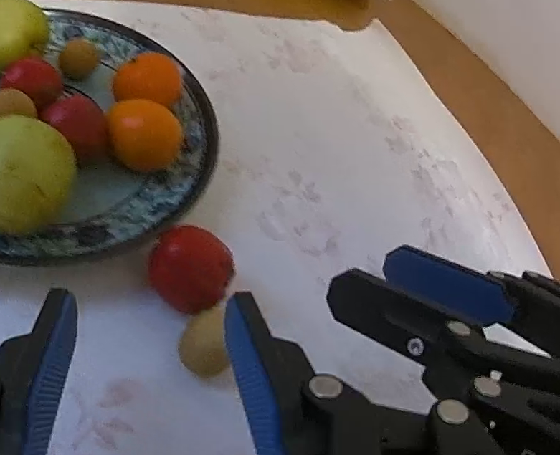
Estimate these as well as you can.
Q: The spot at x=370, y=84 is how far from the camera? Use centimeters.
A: Approx. 35.3 cm
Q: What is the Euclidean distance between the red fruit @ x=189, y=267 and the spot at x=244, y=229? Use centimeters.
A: Approx. 5.9 cm
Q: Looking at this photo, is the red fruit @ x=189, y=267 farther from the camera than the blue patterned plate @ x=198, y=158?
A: No
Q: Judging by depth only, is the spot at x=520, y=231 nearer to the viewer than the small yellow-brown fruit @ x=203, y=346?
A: No
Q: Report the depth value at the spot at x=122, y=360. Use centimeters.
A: Approx. 15.1 cm
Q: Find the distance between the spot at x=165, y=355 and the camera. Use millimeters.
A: Approx. 161 mm
